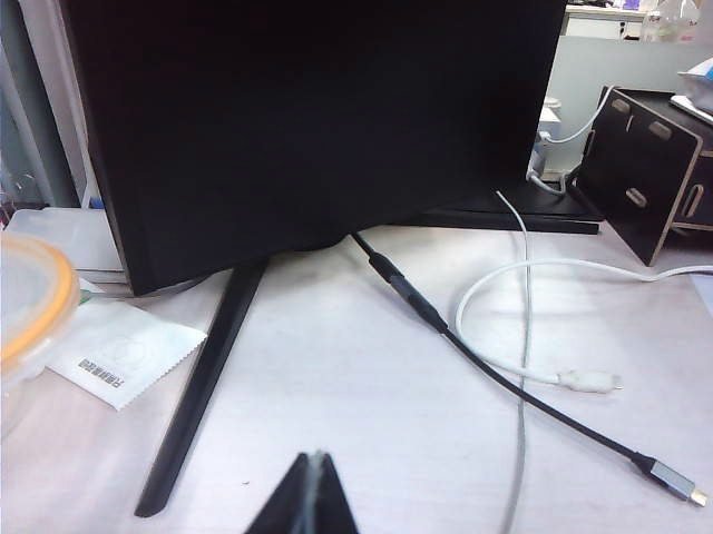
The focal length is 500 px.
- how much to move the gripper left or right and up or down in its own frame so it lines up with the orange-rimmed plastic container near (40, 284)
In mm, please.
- 158 mm to the left, 54 mm down
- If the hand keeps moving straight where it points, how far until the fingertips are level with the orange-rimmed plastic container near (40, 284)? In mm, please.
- roughly 157 mm
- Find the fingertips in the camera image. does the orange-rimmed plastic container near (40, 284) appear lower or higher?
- higher
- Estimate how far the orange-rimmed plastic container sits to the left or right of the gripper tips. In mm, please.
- 158 mm to the left
